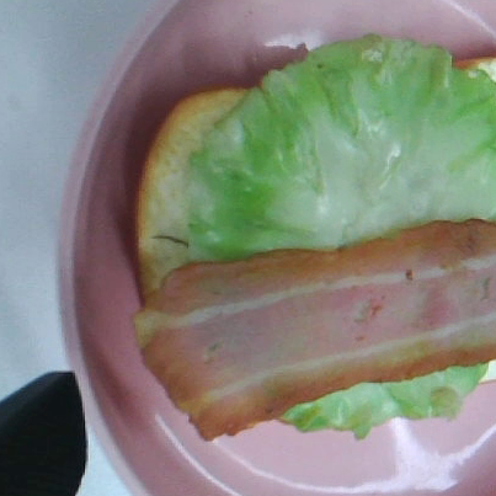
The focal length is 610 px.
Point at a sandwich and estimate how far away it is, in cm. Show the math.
Pixel: (342, 223)
Edges: (321, 47), (376, 424)
Span in pixels = √((376 - 321)² + (424 - 47)²) = 381 px
True span ≈ 11.0 cm
Distance = focal length · true span / span in pixels = 610 · 11.0 / 381 = 17.6 cm
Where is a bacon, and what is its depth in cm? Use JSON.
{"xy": [250, 339], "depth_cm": 16.1}
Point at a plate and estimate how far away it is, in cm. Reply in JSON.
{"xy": [433, 494], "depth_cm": 22.1}
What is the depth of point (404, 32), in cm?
18.8
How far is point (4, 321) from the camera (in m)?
0.168
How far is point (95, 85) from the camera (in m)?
0.165
